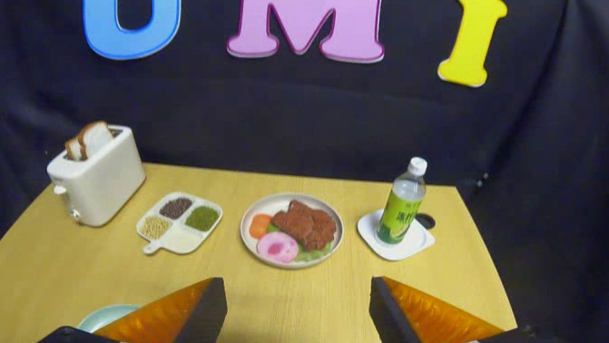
Question: Which has more distance from the camera: the white coaster near x=408, y=247 or the green bottle near x=402, y=202?
Answer: white coaster

Question: Verify: the white toaster near x=98, y=175 has smaller depth from the camera than pixel x=227, y=157.
Answer: Yes.

Question: What depth would a depth sensor at the camera report for the wooden table near x=315, y=322 (centimeters)?
Answer: 40.9

Question: Could you check if pixel x=476, y=331 is closer to the camera than 20 centimeters?
Answer: Yes.

Question: The wooden table near x=315, y=322 to the green bottle near x=402, y=202, how far (centimeters)?
Answer: 26.0

Question: Which is the far one, pixel x=443, y=19 or pixel x=509, y=194?
Answer: pixel x=509, y=194

